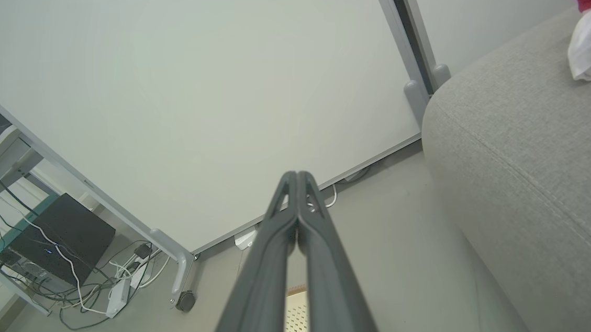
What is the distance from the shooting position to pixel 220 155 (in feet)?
2.512

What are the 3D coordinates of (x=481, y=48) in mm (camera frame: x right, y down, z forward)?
(474, -300, 629)

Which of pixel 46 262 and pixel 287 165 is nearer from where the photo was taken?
pixel 287 165

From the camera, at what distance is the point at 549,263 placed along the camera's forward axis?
0.633 ft

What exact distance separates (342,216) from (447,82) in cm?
50.2

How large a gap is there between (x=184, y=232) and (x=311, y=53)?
74.7 cm

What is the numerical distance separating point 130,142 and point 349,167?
65.5cm

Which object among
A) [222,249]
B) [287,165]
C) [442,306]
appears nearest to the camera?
[442,306]

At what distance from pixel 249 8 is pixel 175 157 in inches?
18.07

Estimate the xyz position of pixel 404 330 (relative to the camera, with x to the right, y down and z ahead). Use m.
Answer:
(0.210, 0.320, 0.483)

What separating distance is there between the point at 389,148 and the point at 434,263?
0.355 m

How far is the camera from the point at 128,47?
23.72 inches

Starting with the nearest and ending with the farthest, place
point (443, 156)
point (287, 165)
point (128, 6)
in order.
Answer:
point (443, 156)
point (128, 6)
point (287, 165)

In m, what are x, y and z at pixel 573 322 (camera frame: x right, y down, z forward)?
(0.210, 0.118, 0.174)

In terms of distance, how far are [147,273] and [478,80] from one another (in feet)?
4.782

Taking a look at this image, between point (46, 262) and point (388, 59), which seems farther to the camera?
point (46, 262)

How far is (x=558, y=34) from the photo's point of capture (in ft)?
0.957

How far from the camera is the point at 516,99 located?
26.6 cm

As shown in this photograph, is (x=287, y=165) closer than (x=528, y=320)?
No

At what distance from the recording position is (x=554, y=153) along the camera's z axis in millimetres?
205

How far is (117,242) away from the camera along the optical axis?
6.165 feet

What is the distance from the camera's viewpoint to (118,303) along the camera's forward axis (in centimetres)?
112.6

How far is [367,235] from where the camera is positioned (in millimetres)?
695
